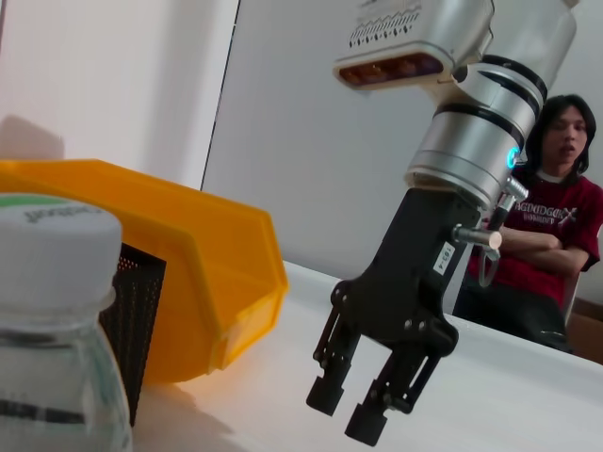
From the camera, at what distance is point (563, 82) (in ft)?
7.314

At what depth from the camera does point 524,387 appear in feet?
1.880

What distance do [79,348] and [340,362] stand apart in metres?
0.238

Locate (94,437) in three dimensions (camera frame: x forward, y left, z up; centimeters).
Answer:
(14.9, 5.1, -5.4)

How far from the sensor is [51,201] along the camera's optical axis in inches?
5.52

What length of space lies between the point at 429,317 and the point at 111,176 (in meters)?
0.338

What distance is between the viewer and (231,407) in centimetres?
40.7

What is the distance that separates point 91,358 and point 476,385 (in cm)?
47.8

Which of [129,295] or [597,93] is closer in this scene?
[129,295]

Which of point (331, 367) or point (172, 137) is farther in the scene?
point (172, 137)

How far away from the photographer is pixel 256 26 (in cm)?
79.4

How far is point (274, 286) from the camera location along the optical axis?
0.487 m

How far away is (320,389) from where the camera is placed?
36.1 centimetres

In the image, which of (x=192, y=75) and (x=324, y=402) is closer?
(x=324, y=402)

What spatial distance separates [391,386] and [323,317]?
12.04 inches

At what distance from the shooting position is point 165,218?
515 mm

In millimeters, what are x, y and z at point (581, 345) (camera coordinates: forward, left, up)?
(2158, -1067, -434)

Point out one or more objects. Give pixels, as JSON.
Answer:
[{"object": "person", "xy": [551, 216]}]
